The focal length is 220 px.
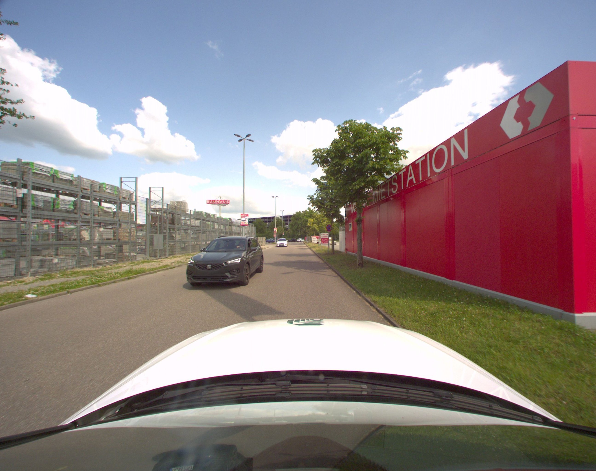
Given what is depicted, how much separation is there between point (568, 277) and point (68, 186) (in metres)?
16.6

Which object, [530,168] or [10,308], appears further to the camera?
[10,308]

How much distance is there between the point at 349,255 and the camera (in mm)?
14135

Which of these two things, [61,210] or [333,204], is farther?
[333,204]

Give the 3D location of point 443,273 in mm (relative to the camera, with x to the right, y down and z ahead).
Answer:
(3640, 1007, 5754)

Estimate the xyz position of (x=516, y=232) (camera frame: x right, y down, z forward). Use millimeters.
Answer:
(3664, -21, 3819)

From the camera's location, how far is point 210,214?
1072 inches

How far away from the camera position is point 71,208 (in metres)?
10.5

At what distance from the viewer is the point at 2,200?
805 centimetres

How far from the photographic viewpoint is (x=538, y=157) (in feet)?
11.3

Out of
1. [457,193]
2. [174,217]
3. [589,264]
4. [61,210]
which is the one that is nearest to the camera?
[589,264]

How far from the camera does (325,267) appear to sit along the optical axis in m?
11.4

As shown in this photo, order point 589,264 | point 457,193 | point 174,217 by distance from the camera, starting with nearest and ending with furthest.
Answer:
1. point 589,264
2. point 457,193
3. point 174,217

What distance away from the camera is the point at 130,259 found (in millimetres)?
13453

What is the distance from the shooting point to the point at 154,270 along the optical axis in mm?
11012

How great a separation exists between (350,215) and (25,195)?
16.1 m

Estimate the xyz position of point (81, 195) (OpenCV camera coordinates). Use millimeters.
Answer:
(-10251, -1776, 10376)

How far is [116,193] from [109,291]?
28.2 feet

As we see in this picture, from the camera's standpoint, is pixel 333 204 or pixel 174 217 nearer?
pixel 333 204

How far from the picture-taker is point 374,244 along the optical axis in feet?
35.4

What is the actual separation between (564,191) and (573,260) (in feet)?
3.10

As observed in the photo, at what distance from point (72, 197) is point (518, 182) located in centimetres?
1531

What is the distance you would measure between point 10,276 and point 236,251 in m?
8.45
